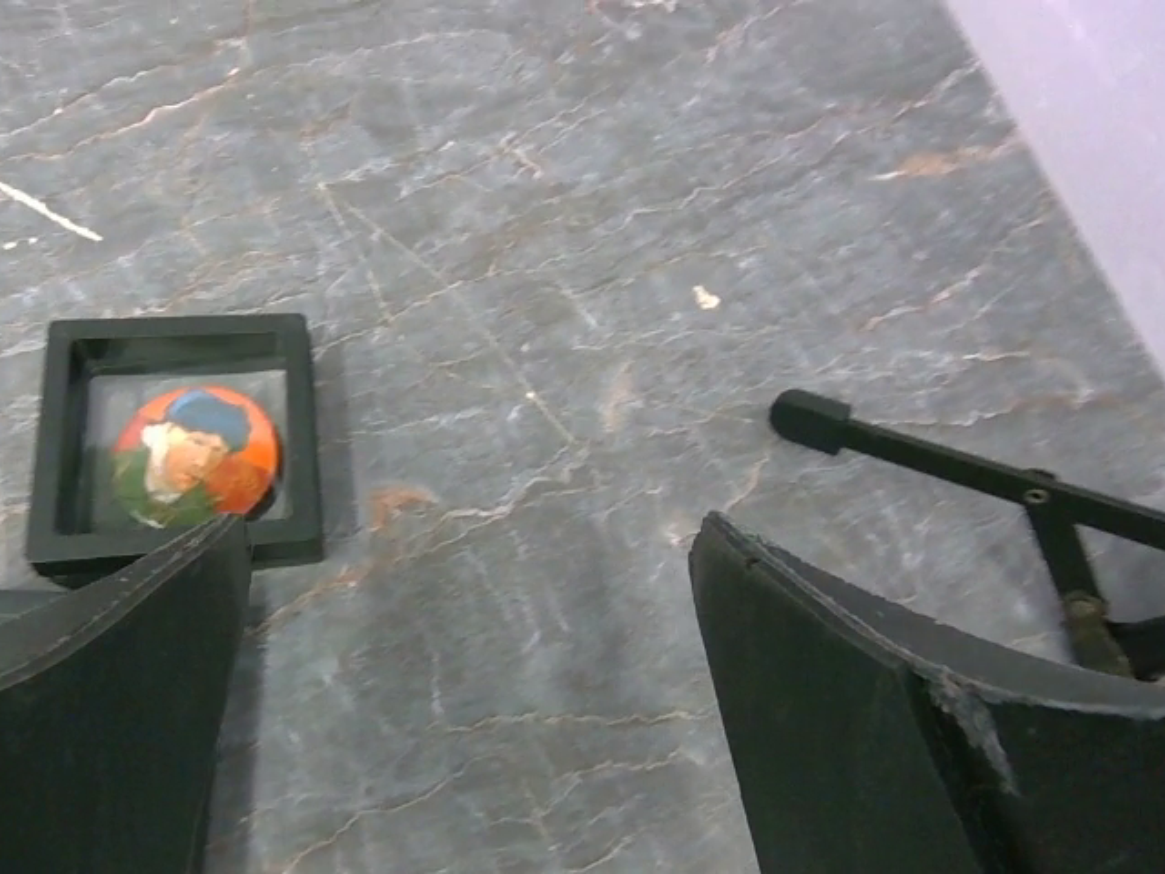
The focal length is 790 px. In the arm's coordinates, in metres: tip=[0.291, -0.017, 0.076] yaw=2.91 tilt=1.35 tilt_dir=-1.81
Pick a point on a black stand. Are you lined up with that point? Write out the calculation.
Black stand: at (1022, 494)
Where the gripper would land, going straight down: (458, 615)
Error right in the image ≈ 0.143 m
Error up in the image ≈ 0.025 m
Image right, in the arm's axes = (cos(yaw), sin(yaw)) = (cos(2.91), sin(2.91)) = (-0.973, 0.230)
Image up, in the arm's axes = (-sin(yaw), cos(yaw)) = (-0.230, -0.973)
Move = error right × image right + error up × image up = 0.143 × (-0.973, 0.230) + 0.025 × (-0.230, -0.973) = (-0.145, 0.009) m
Target = tip + move = (0.291, -0.017) + (-0.145, 0.009) = (0.146, -0.008) m
Length of the move = √((-0.145)² + 0.009²) = 0.145 m
Lined up (within 0.02 m)? 0.145 ≥ 0.02, so no
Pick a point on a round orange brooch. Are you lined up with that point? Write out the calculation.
Round orange brooch: at (193, 454)
Where the gripper would land, going straight down: (458, 615)
Error right in the image ≈ -0.072 m
Error up in the image ≈ 0.038 m
Image right, in the arm's axes = (cos(yaw), sin(yaw)) = (cos(2.91), sin(2.91)) = (-0.973, 0.230)
Image up, in the arm's axes = (-sin(yaw), cos(yaw)) = (-0.230, -0.973)
Move = error right × image right + error up × image up = -0.072 × (-0.973, 0.230) + 0.038 × (-0.230, -0.973) = (0.061, -0.054) m
Target = tip + move = (0.291, -0.017) + (0.061, -0.054) = (0.352, -0.071) m
Length of the move = √(0.061² + (-0.054)²) = 0.081 m
Lined up (within 0.02 m)? 0.081 ≥ 0.02, so no
